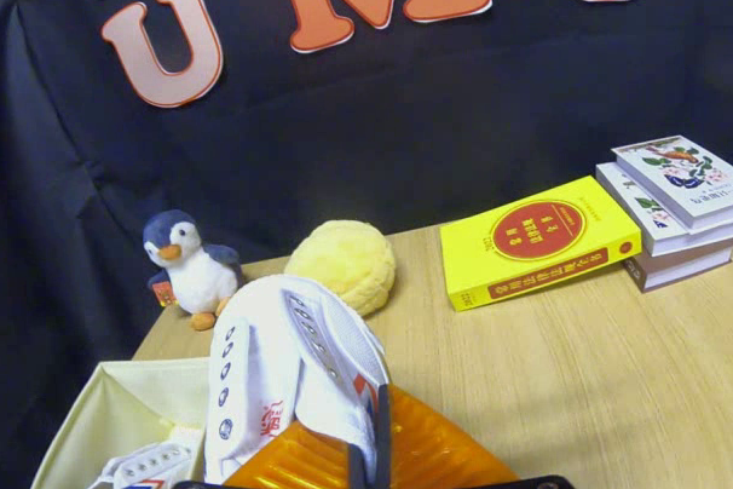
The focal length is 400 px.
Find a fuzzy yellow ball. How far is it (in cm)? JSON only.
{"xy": [346, 263], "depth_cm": 50.7}
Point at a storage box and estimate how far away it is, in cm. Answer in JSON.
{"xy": [90, 421], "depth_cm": 30.8}
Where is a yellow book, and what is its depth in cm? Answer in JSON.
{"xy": [536, 255], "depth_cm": 46.5}
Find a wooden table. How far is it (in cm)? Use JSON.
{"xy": [671, 404], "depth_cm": 26.5}
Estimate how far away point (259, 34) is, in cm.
62.6
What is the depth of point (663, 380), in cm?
29.4
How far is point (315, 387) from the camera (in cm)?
12.2
